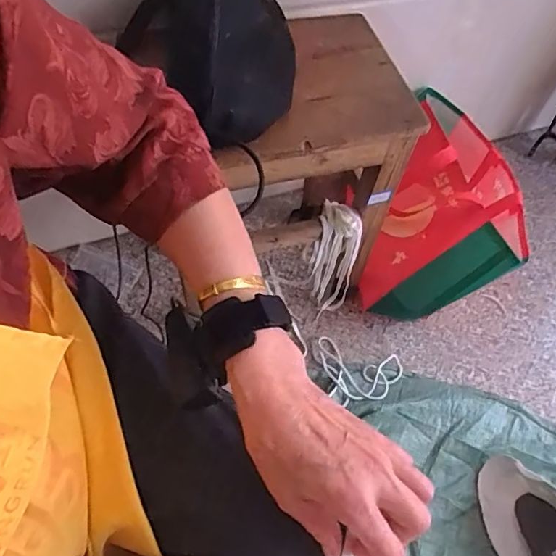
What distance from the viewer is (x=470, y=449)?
771 millimetres

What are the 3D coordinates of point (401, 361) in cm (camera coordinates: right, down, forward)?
(23.2, 15.7, 87.6)

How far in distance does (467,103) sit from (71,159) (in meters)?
1.171

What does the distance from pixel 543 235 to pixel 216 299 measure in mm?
978

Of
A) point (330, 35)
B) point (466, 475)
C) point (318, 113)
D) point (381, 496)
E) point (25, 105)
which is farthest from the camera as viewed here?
point (466, 475)

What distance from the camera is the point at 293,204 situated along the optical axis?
110.9 cm

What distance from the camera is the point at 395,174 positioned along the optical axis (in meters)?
0.614

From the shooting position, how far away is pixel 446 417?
0.793 meters

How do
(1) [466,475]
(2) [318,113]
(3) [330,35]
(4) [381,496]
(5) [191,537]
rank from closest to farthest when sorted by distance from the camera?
(4) [381,496], (5) [191,537], (2) [318,113], (3) [330,35], (1) [466,475]

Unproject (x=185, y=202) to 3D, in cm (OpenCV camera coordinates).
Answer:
(-5.8, -4.7, 32.1)

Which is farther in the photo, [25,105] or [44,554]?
[44,554]

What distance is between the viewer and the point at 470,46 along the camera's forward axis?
3.370 ft

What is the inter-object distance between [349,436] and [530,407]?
2.231 ft

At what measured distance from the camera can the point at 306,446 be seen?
11.32 inches

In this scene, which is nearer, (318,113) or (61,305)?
(61,305)

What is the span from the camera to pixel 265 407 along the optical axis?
0.294 meters

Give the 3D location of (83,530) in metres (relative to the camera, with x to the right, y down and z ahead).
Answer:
(-0.131, 0.173, 0.331)

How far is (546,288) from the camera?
3.197 ft

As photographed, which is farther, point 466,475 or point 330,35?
point 466,475

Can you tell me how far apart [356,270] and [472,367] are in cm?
29.0

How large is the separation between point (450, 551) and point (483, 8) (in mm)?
954

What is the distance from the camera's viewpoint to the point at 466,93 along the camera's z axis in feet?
3.900

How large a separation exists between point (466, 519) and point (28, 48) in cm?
80.2
